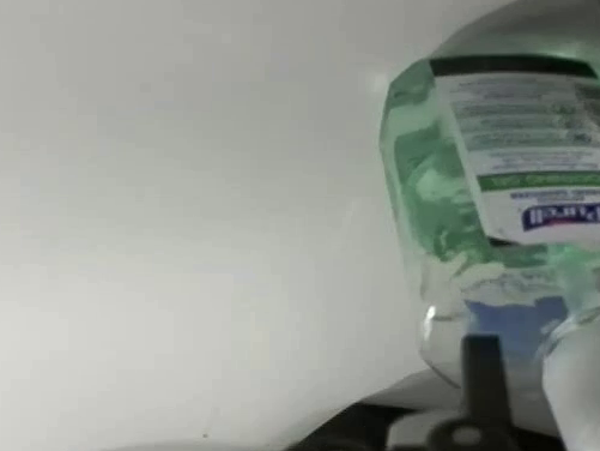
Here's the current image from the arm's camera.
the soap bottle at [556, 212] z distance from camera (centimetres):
18
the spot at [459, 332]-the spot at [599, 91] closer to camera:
spot at [459, 332]
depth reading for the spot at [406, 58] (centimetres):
25
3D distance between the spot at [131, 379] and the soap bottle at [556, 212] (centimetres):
18
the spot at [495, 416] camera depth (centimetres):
13
